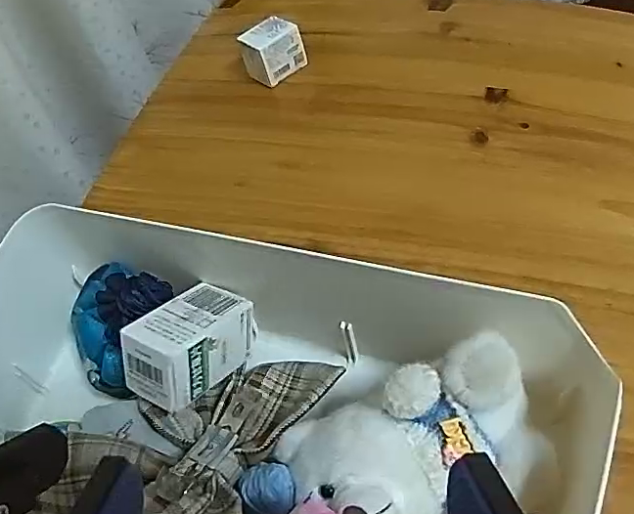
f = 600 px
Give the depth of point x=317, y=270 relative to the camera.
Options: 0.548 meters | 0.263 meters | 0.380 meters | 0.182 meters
0.263 meters
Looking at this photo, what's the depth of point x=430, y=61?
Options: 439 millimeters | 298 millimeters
439 millimeters
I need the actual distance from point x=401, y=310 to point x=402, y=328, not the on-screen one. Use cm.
1.2 centimeters
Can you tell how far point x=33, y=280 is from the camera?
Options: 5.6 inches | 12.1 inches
12.1 inches
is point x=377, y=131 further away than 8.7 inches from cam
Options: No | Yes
Yes
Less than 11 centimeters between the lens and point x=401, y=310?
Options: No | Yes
No
